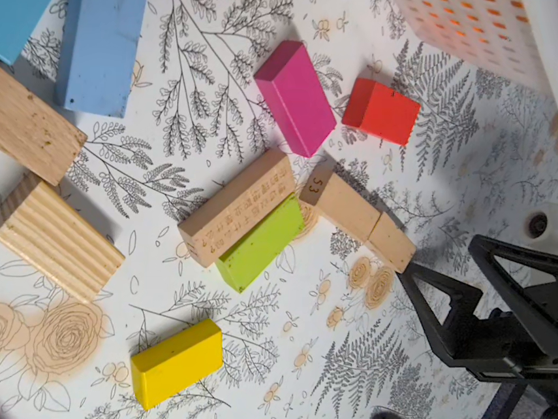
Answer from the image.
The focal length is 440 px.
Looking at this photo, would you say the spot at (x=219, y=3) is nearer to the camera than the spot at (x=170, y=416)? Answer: Yes
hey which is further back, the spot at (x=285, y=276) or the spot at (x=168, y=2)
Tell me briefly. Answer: The spot at (x=285, y=276) is further away.
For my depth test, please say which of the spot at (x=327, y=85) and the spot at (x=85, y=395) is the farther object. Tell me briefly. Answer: The spot at (x=327, y=85) is farther.
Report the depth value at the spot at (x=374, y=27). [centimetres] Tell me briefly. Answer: 30.6 cm.
